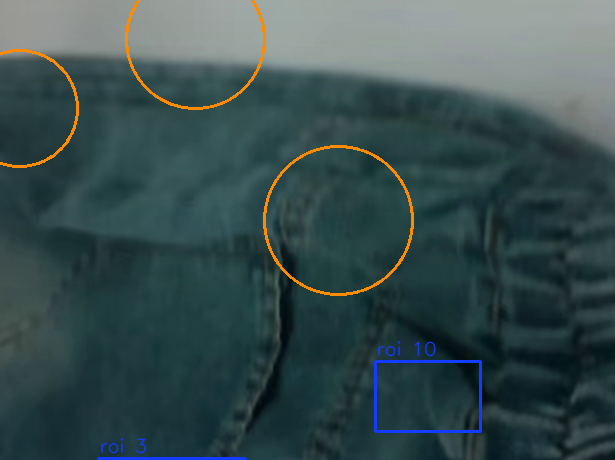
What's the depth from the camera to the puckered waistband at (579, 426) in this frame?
About 0.209 m.

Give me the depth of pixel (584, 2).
About 0.301 m.

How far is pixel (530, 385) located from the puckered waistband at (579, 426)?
About 0.016 m.

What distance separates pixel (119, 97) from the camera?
About 0.411 m.

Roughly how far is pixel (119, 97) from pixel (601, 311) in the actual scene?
About 0.255 m.

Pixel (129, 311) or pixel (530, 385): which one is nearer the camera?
Pixel (530, 385).

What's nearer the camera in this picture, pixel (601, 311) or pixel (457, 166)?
Pixel (601, 311).

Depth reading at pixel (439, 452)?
About 0.241 m.

